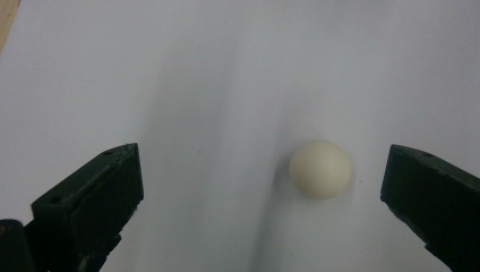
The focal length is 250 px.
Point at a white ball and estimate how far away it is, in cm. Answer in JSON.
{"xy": [320, 167], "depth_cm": 15.9}
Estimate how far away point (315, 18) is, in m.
0.22
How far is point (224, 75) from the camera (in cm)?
22.4
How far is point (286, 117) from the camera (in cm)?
20.6
